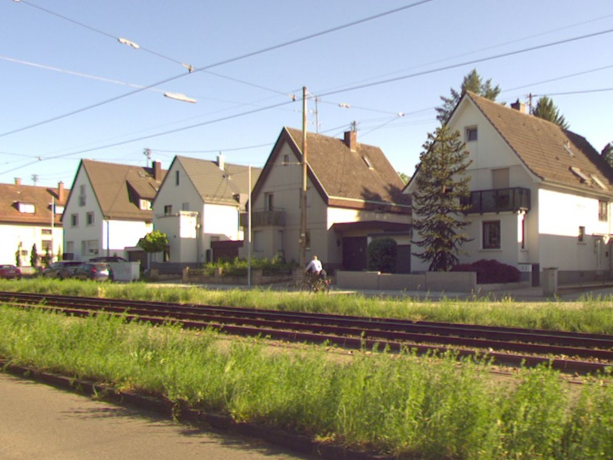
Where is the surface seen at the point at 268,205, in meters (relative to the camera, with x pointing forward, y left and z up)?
(47.66, 2.68, 1.72)

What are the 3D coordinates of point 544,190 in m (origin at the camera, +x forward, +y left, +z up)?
(31.71, -12.00, 1.96)

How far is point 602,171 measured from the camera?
141 ft

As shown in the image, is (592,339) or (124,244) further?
(124,244)

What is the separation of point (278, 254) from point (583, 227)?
2034 centimetres

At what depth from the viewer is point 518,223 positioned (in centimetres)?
3149

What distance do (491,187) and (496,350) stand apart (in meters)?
22.6

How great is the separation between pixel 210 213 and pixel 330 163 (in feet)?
38.8

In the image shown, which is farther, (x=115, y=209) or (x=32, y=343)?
(x=115, y=209)

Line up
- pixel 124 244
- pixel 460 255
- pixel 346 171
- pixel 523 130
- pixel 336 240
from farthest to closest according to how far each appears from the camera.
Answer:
pixel 124 244 > pixel 346 171 > pixel 336 240 > pixel 523 130 > pixel 460 255

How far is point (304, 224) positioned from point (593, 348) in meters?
25.0

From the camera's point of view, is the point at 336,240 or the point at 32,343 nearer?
the point at 32,343

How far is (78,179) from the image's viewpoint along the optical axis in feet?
226

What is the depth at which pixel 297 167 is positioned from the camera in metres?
44.4

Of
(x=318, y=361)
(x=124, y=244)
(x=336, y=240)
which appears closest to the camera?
(x=318, y=361)

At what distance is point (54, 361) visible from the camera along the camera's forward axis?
32.8 ft

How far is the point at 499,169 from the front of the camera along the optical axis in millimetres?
33227

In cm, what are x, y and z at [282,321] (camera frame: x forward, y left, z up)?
(1856, 65, -254)

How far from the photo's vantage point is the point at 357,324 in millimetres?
16751

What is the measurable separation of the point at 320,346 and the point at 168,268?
42.2 metres

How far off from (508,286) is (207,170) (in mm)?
34749

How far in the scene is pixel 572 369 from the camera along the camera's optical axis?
953 centimetres

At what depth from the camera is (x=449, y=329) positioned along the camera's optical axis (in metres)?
14.7
